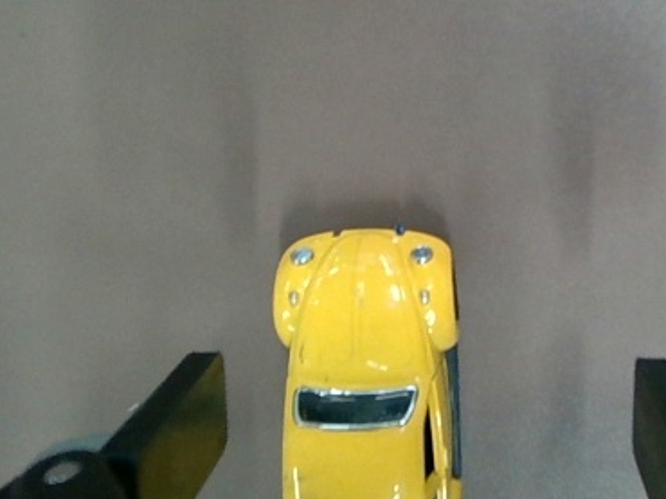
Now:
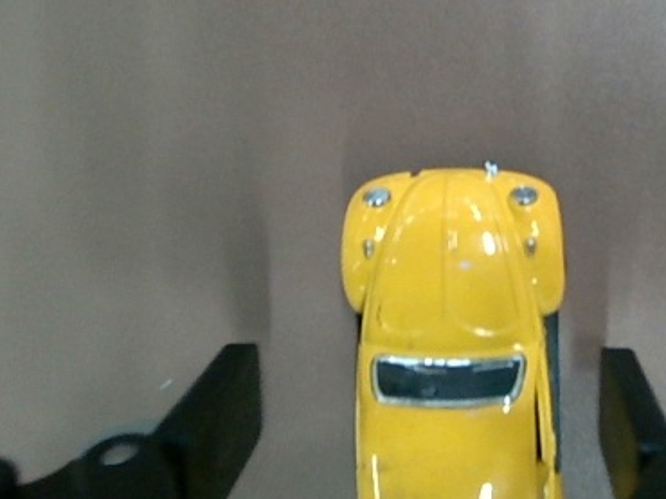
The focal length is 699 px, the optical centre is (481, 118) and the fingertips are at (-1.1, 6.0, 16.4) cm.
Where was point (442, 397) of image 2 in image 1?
[349, 421]
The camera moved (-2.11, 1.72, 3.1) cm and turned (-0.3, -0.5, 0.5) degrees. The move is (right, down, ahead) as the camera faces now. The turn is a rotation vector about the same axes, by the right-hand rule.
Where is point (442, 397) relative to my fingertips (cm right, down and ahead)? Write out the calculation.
Match in image 1: (349, 421)
Lens distortion: small
With the camera's turn undone = (349, 421) rotated by (0.3, 0.5, -0.5) degrees = (358, 417)
Shift in x = 358 - 442 = -84 px
Pixels from centre = 358 - 481 = -123 px
Depth = (focal length * move right - pixels from centre * move ahead) / shift = (699 * (-2.11) - (-123) * 3.1) / (-84) = (-1474.89 - (-381.3)) / (-84) = -1093.59 / (-84) = 13.0 cm
Right of the camera = (x - centre x) * depth / focal length = (442 - 481) * 13.0 / 699 = -0.7 cm
Down from the camera = (y - centre y) * depth / focal length = (397 - 118) * 13.0 / 699 = 5.2 cm
Offset = (right, down, depth) - fingertips = (-0.7, 5.2, 13.0) - (-1.1, 6.0, 16.4) = (0.4, -0.8, -3.4) cm
Between the fingers? maybe
